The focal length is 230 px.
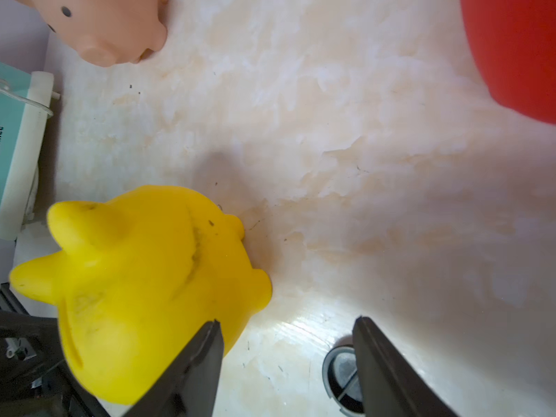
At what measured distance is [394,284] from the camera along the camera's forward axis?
0.132m

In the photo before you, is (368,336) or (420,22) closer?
(368,336)

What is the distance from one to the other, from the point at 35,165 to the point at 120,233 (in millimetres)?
440

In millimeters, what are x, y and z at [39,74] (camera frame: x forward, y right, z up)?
(421, -419, 220)

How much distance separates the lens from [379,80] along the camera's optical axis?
0.142 metres

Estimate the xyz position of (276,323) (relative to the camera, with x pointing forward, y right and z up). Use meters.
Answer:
(0.171, -0.001, -0.077)

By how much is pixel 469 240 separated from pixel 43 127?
1.963 feet

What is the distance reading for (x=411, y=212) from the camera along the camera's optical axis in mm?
129

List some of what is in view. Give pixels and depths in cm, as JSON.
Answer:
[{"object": "pig", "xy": [143, 288], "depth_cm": 11.4}, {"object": "black round plug", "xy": [341, 376], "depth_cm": 14.3}]

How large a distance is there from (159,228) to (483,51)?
0.189 meters

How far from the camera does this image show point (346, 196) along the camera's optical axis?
150 millimetres

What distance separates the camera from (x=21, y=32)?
0.509m

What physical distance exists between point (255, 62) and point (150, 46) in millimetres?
155

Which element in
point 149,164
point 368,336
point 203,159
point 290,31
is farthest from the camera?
point 149,164

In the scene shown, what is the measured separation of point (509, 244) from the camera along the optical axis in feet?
0.350

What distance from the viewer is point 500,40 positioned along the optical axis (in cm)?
11.0

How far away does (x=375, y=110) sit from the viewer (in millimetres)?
143

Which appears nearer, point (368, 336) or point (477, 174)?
point (368, 336)
